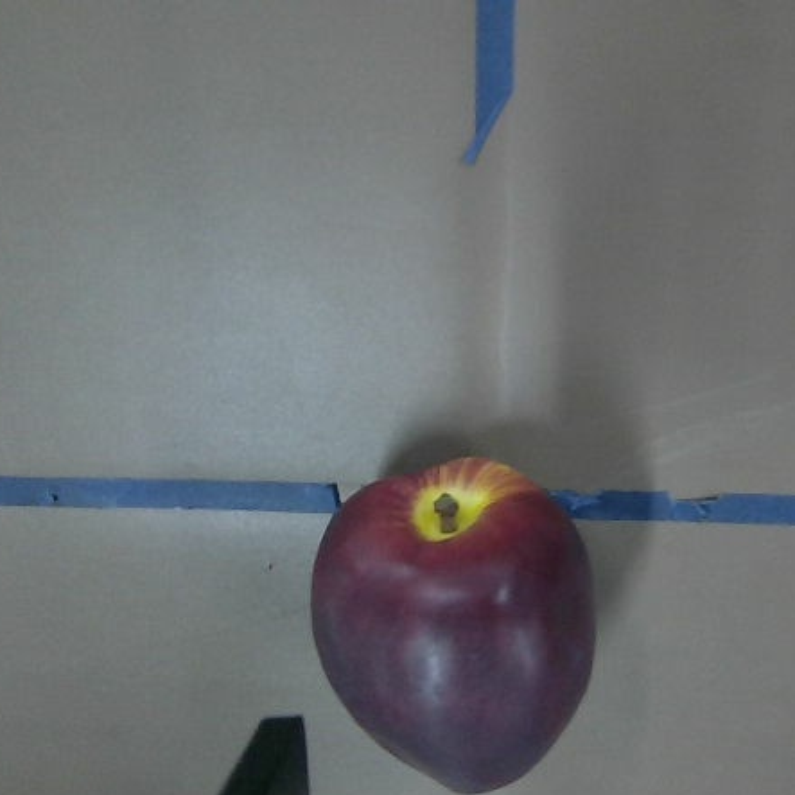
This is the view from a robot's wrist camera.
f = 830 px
**More than 200 mm wide: is that true of the red apple @ 451,593? Write 1 for yes and 0 for no.**
0

**Find the distance between the red apple @ 451,593 and the camera. Answer in millimetres.**
199 mm

